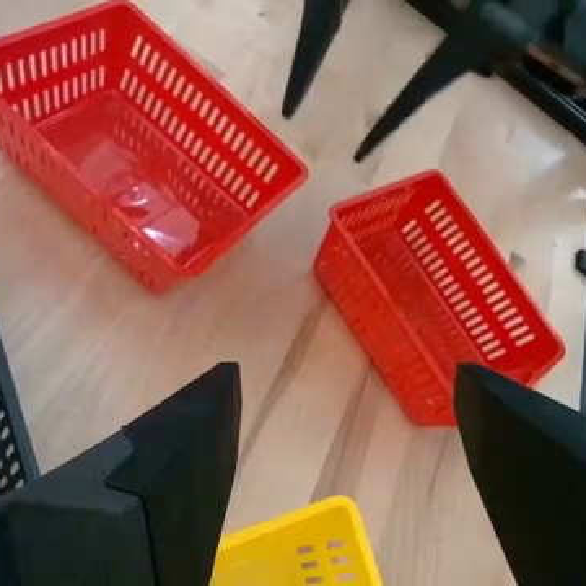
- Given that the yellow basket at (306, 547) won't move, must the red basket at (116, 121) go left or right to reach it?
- Right
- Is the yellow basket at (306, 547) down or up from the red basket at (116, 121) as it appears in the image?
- Down
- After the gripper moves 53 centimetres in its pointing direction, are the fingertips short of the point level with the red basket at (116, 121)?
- Nope
